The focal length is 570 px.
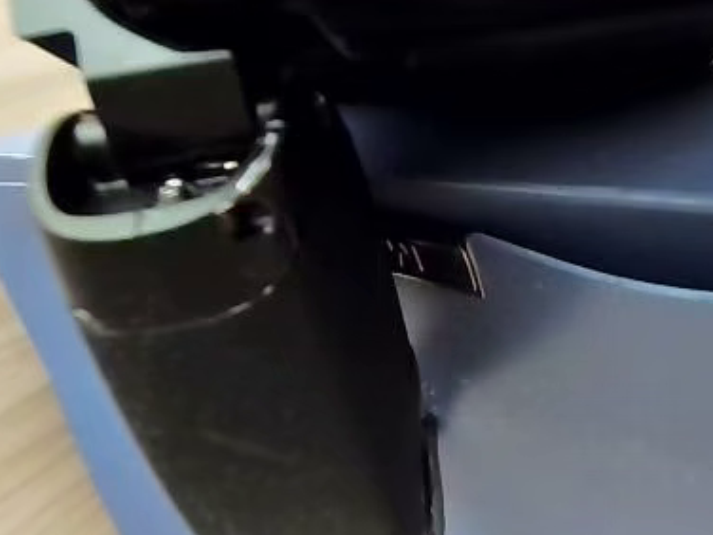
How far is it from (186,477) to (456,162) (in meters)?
0.054

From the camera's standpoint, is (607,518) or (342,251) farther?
(607,518)

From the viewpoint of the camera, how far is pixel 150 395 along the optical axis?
6.7 cm

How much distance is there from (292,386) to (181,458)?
17mm

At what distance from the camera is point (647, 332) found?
2.68 inches

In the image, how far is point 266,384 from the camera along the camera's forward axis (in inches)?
2.58

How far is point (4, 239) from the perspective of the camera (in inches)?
7.02

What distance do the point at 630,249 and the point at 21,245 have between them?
16.4 centimetres

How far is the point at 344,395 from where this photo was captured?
68 mm

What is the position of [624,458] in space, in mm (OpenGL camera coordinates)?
(39, -28, -80)

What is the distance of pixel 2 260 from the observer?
7.32 inches

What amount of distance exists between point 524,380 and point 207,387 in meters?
0.044

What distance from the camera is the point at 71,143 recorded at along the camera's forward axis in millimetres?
64

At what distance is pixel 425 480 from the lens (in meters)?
0.086

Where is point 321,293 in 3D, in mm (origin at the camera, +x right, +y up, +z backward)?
(-4, -3, -62)

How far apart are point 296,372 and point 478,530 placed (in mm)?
63

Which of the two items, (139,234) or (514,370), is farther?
(514,370)

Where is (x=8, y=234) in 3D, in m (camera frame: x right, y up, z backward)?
(-0.094, 0.010, -0.175)

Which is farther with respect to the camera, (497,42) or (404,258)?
(404,258)

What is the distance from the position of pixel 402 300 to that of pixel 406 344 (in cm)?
1.1

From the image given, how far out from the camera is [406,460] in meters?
0.078
